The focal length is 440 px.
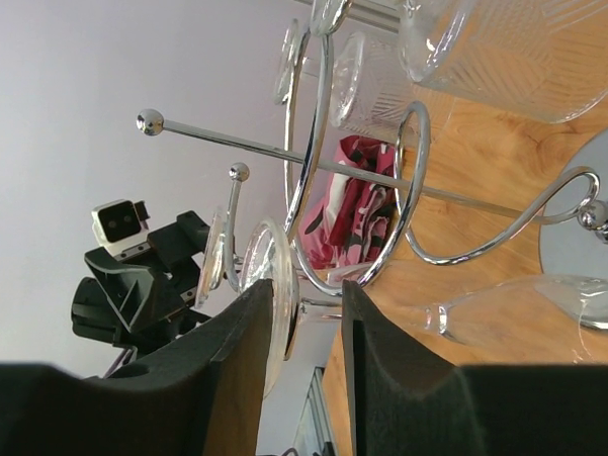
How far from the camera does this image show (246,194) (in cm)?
84.9

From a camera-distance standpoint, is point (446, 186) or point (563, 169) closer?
point (563, 169)

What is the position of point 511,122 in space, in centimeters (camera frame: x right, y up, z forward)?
(21.1, 10.7, 43.1)

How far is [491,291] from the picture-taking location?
1.314 ft

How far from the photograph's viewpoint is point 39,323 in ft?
2.875

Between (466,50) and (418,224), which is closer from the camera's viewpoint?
(466,50)

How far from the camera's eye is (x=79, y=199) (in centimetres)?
81.7

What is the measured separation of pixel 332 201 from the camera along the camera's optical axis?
2.543ft

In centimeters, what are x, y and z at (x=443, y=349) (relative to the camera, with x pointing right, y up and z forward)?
(15.4, -13.3, 47.0)

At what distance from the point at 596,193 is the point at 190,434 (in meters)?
0.310

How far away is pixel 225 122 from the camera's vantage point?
807 millimetres

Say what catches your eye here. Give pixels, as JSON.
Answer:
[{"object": "wine glass", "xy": [547, 312]}]

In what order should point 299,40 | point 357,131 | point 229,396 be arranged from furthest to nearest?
point 357,131, point 299,40, point 229,396

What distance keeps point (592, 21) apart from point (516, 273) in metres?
0.269

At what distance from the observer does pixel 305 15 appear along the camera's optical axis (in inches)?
30.32

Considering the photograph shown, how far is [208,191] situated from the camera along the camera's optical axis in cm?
84.0

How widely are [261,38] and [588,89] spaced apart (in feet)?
2.276

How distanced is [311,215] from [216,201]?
0.183m
